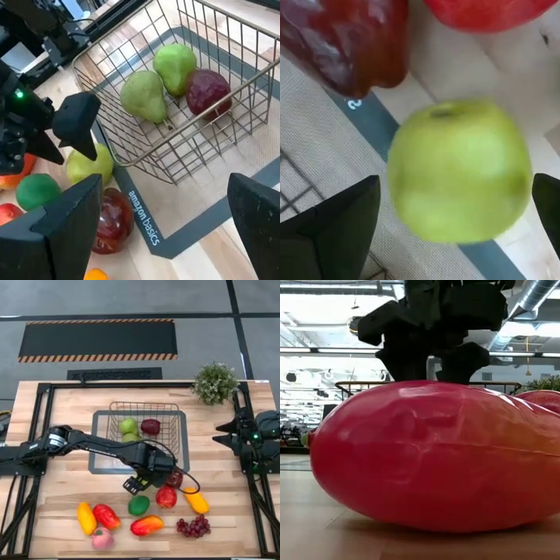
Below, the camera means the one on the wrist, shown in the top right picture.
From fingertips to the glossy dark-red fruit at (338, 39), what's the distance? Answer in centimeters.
8.0 cm from the fingertips.
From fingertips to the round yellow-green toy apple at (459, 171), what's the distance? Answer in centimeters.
0.7 cm from the fingertips.
